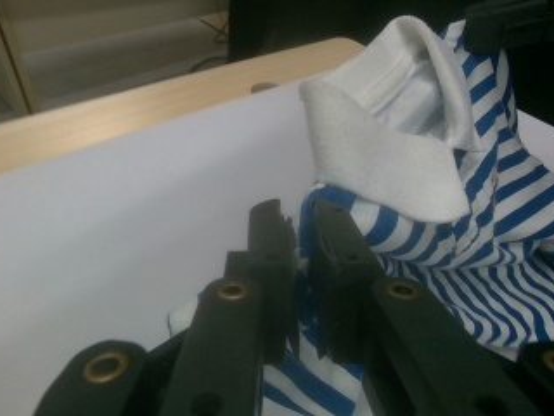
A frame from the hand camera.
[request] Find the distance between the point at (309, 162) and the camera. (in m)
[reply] Looks like 0.364 meters.
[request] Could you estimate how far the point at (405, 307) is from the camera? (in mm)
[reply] I'd say 66 millimeters.
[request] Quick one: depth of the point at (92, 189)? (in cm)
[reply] Looks like 29.1 centimeters.
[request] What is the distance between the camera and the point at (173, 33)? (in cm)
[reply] 193.3 centimeters.
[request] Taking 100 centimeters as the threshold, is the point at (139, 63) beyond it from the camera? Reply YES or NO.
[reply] YES
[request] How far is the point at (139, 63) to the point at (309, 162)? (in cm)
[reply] About 160.9 centimeters.
